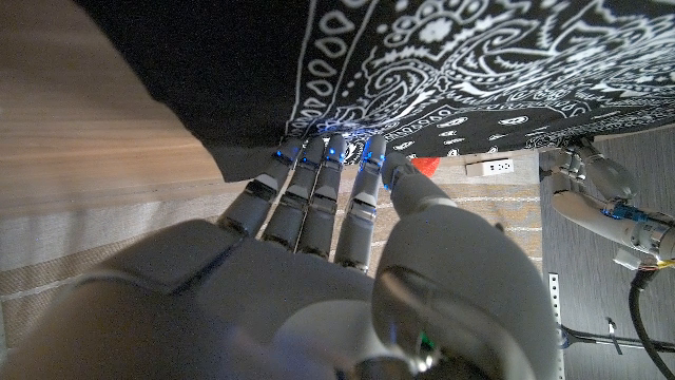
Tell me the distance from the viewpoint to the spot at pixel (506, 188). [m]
About 0.926 m from the camera.
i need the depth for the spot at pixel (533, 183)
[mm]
The depth is 936 mm.
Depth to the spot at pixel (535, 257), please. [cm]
That's 94.9 cm.
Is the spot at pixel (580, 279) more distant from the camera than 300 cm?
Nope
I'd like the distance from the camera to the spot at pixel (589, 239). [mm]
Its depth is about 1281 mm.
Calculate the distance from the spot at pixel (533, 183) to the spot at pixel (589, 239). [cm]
Best guess: 72.9 cm.
